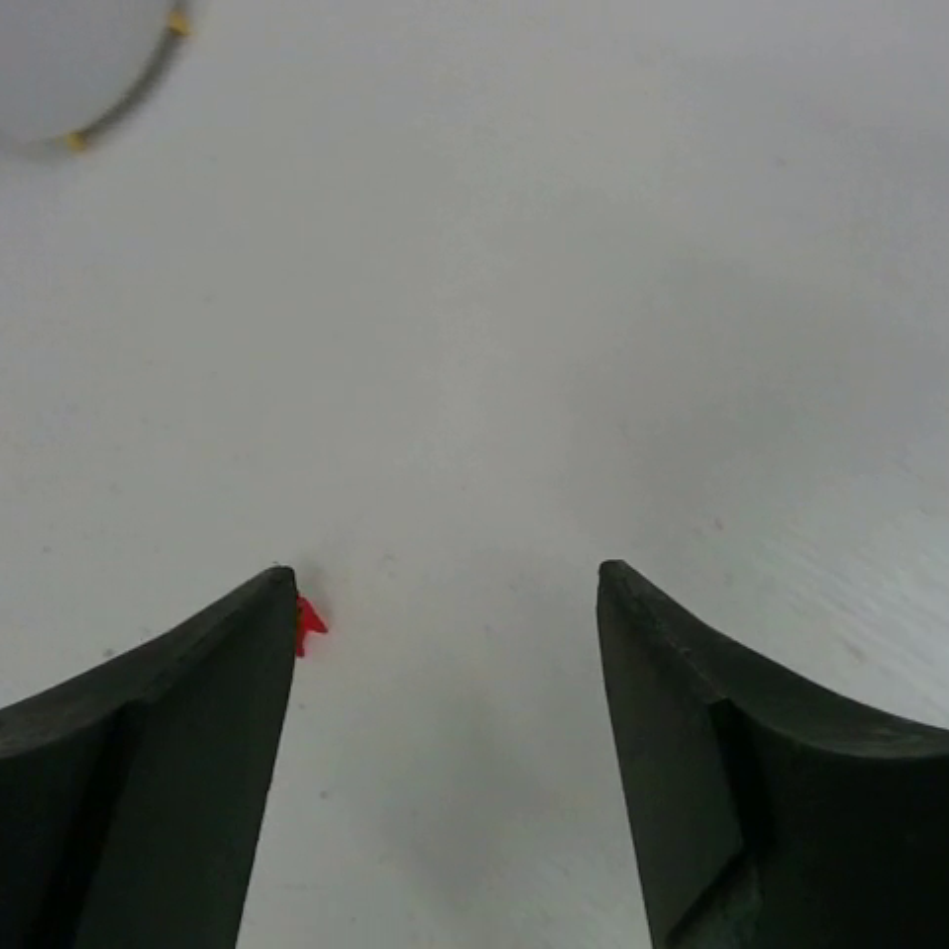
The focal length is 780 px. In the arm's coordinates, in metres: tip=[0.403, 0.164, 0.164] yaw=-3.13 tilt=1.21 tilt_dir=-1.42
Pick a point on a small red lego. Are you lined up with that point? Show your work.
Small red lego: at (315, 621)
Going straight down, the gripper lands at: (600, 647)
Offset right in the image ≈ -0.115 m
Offset up in the image ≈ 0.015 m
Image right, in the arm's axes = (cos(yaw), sin(yaw)) = (cos(-3.13), sin(-3.13)) = (-1.000, -0.012)
Image up, in the arm's axes = (-sin(yaw), cos(yaw)) = (0.012, -1.000)
Move = offset right × image right + offset up × image up = -0.115 × (-1.000, -0.012) + 0.015 × (0.012, -1.000) = (0.115, -0.014) m
New position = tip + move = (0.403, 0.164) + (0.115, -0.014) = (0.518, 0.150) m
Distance to move = √(0.115² + (-0.014)²) = 0.116 m
Lined up (within 0.02 m)? 0.116 ≥ 0.02, so no
